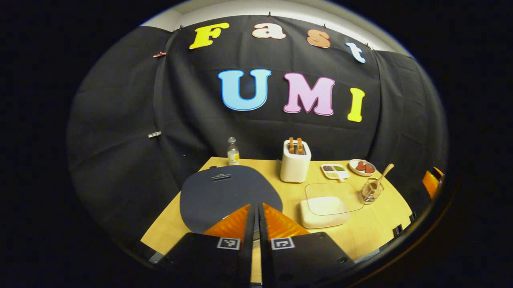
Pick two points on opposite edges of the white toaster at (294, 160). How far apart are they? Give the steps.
Real size ≈ 12.6 cm
Opposite edges: (281, 160), (309, 162)
Apparent size = sqrt((309 - 281)^2 + (162 - 160)^2) = 28 px
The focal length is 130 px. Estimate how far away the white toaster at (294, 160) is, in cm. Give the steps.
Distance from the camera = focal length * real size / apparent size = 130 * 12.6 / 28 = 58.5 cm
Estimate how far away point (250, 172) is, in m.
0.359
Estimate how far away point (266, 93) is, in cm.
71.6
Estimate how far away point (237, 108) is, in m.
0.758
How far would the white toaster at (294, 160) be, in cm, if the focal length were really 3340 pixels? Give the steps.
Distance from the camera = focal length * real size / apparent size = 3340 * 12.6 / 28 = 1503.0 cm
